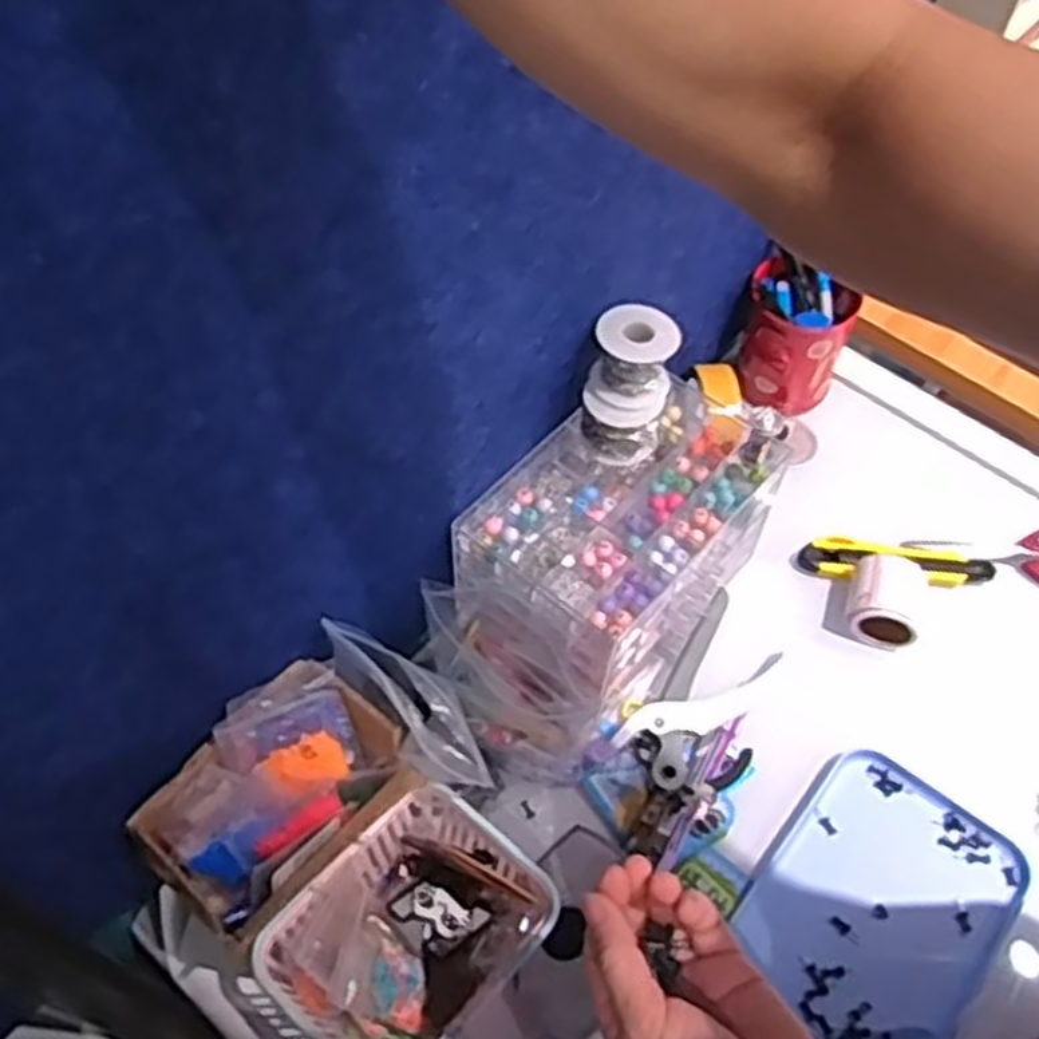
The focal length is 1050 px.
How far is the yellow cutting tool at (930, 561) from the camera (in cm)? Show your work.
Opposite edges: (796, 554), (996, 570)
Actual size across the line of sight ≈ 16.5 cm
Size in pixels = √((996 - 796)² + (570 - 554)²) = 201 px
Depth = focal length × actual size / size in pixels = 1050 × 16.5 / 201 = 86.2 cm
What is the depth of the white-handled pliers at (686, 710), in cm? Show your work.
Opposite edges: (726, 594), (612, 746)
Actual size across the line of sight ≈ 14.0 cm
Size in pixels = √((726 - 612)² + (746 - 594)²) = 190 px
Depth = focal length × actual size / size in pixels = 1050 × 14.0 / 190 = 77.4 cm
